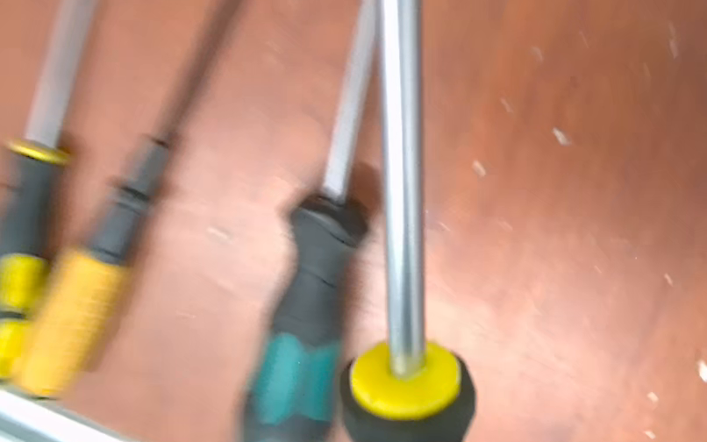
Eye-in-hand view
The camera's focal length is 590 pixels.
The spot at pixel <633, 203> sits 18.8 centimeters from the camera.
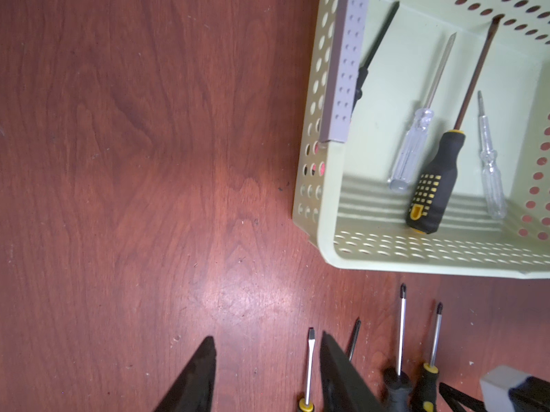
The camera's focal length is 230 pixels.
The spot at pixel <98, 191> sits 16.9 centimeters from the camera.
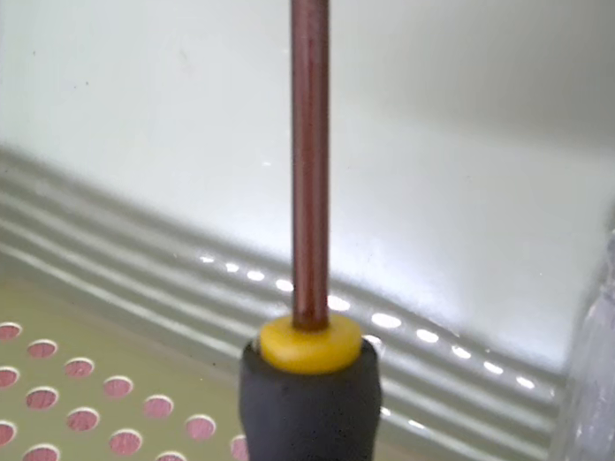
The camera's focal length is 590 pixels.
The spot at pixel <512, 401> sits 16.2 centimeters from the camera.
